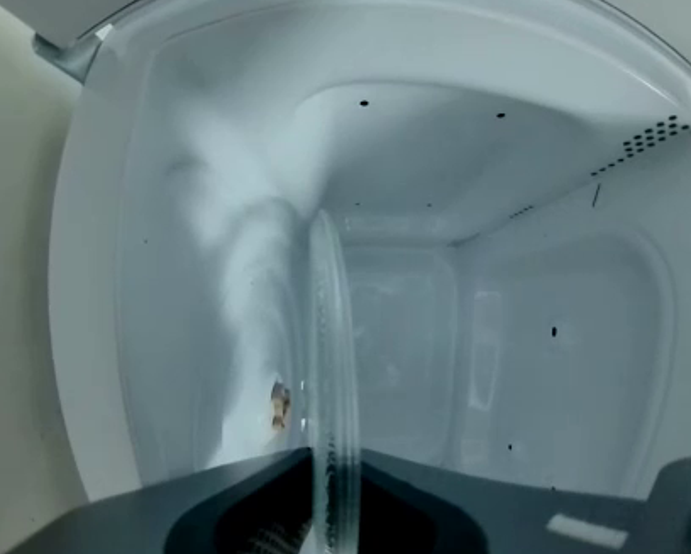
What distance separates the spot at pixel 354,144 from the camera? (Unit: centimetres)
Somewhere near 14.5 centimetres.

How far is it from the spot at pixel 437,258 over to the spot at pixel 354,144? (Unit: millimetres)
It's about 191 millimetres.

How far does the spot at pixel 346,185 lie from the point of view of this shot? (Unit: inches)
7.7 inches.

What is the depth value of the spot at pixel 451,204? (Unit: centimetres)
The camera is 21.2 centimetres from the spot at pixel 451,204.

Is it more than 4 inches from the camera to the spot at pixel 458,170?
yes

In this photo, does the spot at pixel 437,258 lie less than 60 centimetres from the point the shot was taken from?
yes

